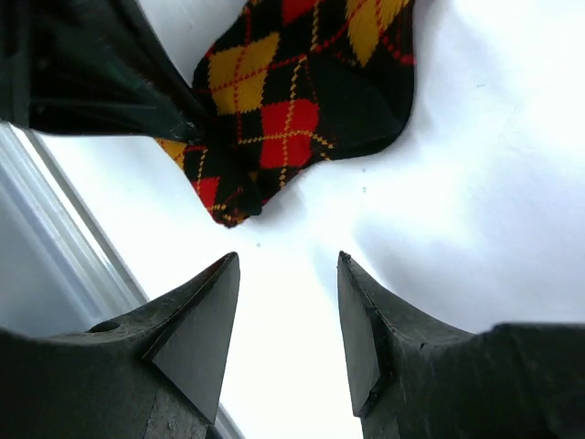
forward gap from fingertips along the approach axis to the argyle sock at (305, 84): 3 inches.
